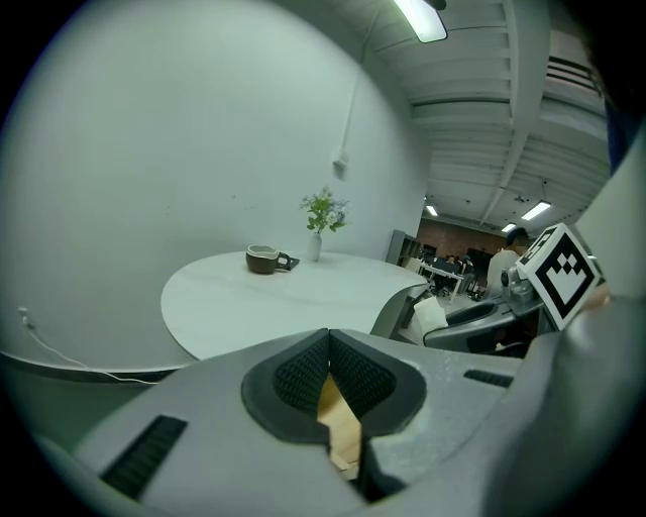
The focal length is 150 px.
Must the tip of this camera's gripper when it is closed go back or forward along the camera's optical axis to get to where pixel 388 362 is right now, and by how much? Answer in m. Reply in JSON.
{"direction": "back", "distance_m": 0.052}

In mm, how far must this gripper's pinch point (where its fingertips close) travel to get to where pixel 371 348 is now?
45

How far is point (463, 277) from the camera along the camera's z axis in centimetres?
335.9

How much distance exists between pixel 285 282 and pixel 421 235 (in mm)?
6187

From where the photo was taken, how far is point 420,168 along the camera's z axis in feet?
5.787

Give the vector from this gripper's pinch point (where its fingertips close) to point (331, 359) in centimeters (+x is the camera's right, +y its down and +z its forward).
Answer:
(-0.4, 1.9, -1.7)

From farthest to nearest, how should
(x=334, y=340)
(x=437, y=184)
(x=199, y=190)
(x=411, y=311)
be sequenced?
1. (x=437, y=184)
2. (x=411, y=311)
3. (x=199, y=190)
4. (x=334, y=340)

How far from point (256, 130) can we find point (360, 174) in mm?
735

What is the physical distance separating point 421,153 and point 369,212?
1.530 meters

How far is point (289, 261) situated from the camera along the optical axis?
477 millimetres

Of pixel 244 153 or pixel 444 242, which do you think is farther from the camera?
pixel 444 242

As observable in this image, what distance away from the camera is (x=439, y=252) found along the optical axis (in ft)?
15.818

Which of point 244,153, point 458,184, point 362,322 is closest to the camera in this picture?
point 362,322

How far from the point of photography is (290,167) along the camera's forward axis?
0.661m

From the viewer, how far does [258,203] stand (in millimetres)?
621

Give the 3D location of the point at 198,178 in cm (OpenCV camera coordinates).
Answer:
(-46.9, -28.7, 43.0)

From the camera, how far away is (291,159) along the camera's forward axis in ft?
2.130

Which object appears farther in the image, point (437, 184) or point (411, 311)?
point (437, 184)

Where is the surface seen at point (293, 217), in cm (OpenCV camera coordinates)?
(-16.4, -19.5, 75.6)

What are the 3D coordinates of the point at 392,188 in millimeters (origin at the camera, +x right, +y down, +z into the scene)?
(653, -661, 1353)

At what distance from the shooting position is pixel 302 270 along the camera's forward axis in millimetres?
550

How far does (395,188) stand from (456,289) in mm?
3728

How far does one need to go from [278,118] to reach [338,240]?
2.572 feet

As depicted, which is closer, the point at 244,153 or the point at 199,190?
the point at 199,190

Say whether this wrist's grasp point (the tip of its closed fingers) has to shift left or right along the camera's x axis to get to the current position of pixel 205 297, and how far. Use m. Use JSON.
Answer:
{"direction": "left", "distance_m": 0.250}

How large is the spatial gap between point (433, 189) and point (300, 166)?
4.632 metres

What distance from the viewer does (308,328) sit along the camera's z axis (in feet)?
0.849
